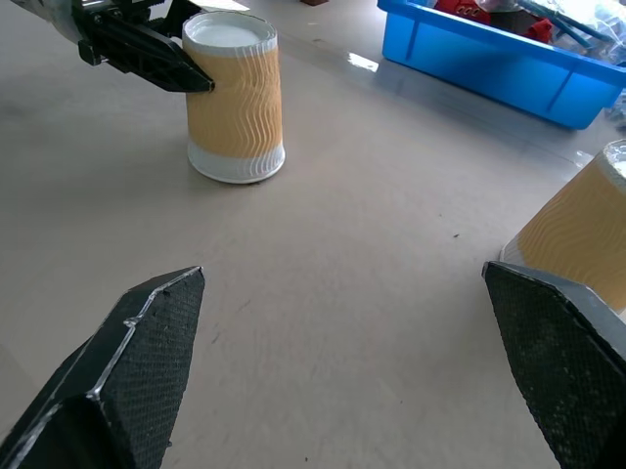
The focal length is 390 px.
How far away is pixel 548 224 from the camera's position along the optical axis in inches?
7.86

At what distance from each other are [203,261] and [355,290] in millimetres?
87

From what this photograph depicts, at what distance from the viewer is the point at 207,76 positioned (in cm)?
22.0

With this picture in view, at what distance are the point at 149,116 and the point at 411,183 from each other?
8.26 inches

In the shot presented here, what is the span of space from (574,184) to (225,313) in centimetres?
18.9

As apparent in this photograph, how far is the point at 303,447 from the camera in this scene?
0.159 m

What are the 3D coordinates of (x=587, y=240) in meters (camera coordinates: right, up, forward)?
(0.135, -0.003, 0.185)

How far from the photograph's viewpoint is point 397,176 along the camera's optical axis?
0.285m

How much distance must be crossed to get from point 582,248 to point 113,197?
0.266m

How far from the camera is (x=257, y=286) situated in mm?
210

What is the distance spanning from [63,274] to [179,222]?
67mm

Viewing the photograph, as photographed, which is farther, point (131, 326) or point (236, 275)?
point (236, 275)

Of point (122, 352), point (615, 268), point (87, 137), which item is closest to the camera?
point (122, 352)

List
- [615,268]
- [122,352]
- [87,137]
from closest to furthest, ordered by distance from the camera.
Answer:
[122,352] → [615,268] → [87,137]

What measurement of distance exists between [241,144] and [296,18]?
0.297 meters

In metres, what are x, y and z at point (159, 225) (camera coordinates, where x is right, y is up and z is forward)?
(-0.089, 0.006, 0.233)

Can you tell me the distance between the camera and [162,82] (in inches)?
9.04

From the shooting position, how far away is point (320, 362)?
184 mm

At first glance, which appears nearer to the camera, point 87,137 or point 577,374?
point 577,374

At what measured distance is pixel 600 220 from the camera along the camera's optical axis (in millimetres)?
179

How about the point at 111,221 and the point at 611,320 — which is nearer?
the point at 611,320

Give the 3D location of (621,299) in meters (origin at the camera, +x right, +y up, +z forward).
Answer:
(0.161, -0.033, 0.195)

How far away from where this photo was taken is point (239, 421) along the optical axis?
16.3 centimetres
